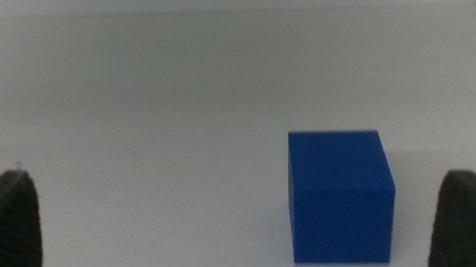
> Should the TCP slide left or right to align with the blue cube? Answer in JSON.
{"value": "right"}
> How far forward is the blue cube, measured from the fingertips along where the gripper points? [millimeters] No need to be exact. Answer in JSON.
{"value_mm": 184}
